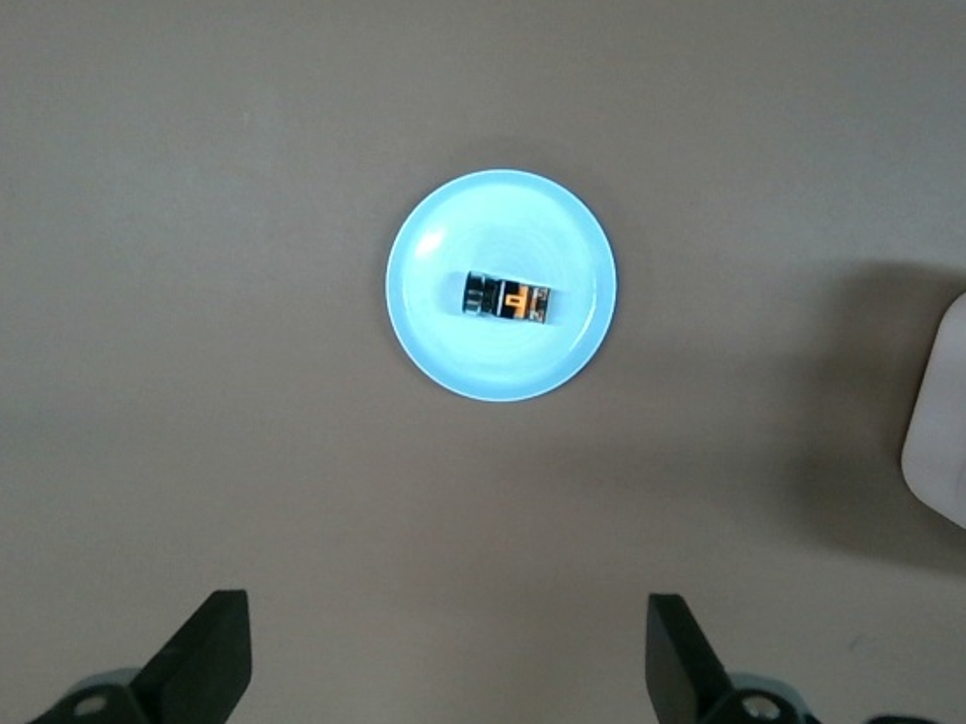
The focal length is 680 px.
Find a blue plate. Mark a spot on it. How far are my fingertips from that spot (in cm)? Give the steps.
Where the fingertips would meet: pixel (447, 631), depth ≈ 16.4 cm
Blue plate: pixel (503, 224), depth ≈ 55.0 cm
Ahead = object depth − fingertip depth = 55.0 − 16.4 = 38.6 cm
Right of the fingertips ≈ 2.1 cm
Down from the fingertips ≈ -18.5 cm
Total distance = √(ahead² + right² + down²) = √(38.6² + 2.1² + (-18.5)²) = 42.9 cm
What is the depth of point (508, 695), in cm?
61.3
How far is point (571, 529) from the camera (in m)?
0.591
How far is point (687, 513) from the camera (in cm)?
58.9
